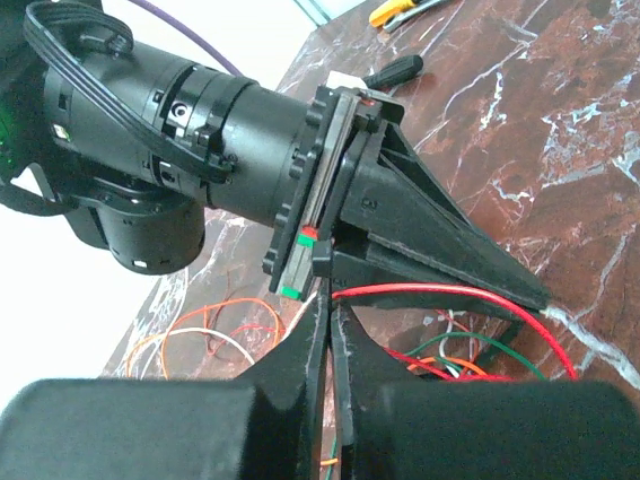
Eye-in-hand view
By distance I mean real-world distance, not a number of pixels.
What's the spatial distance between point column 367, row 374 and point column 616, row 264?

About 15.5cm apart.

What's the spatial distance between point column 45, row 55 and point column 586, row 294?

About 23.1cm apart.

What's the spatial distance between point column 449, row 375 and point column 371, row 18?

About 45.3cm apart.

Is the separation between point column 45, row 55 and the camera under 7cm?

no

